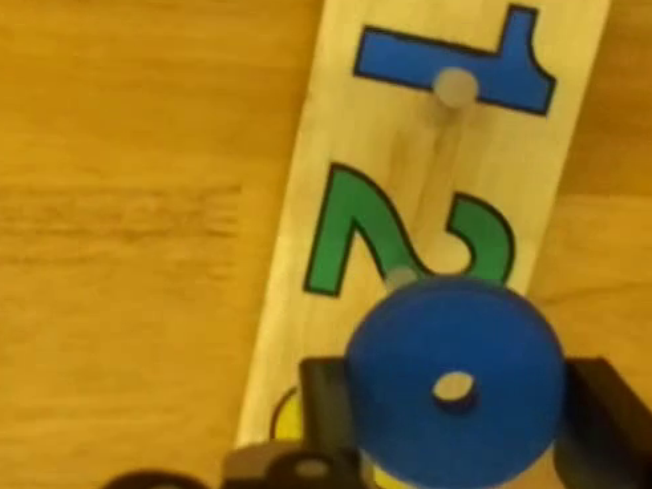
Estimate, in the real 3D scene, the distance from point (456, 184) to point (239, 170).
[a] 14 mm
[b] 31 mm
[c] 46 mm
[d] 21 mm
c
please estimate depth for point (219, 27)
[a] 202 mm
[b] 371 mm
a
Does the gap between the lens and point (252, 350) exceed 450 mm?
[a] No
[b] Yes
a
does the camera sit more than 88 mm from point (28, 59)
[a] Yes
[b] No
a
